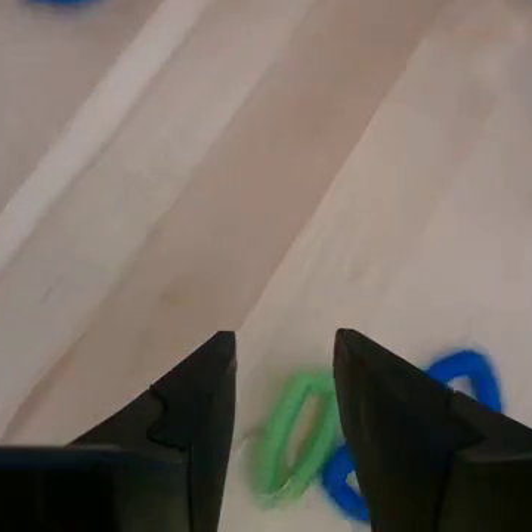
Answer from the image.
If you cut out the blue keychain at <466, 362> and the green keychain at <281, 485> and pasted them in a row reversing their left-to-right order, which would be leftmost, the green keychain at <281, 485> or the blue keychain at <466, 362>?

The blue keychain.

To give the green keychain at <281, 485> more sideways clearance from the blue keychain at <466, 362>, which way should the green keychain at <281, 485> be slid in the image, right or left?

Left.

